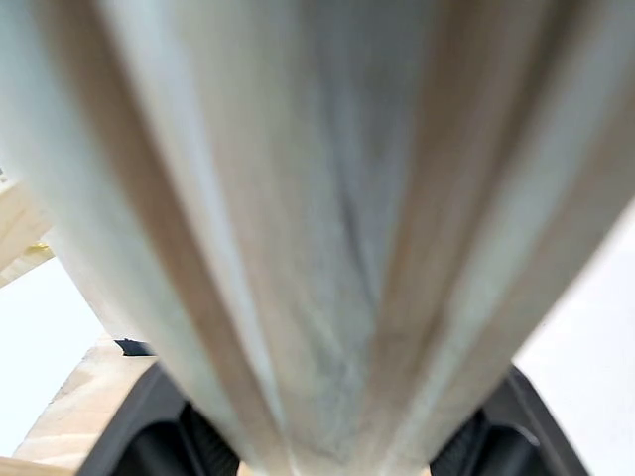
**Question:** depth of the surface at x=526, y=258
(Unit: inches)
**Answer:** around 1.6 inches

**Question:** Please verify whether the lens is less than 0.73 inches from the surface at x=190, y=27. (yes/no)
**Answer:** no

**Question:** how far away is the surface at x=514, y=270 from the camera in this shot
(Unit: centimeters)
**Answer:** around 4.2 centimeters

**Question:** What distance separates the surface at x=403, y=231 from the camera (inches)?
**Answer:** around 1.5 inches

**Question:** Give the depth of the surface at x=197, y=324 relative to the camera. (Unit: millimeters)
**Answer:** around 47 millimeters

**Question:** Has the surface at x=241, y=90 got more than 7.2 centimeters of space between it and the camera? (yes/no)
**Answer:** no

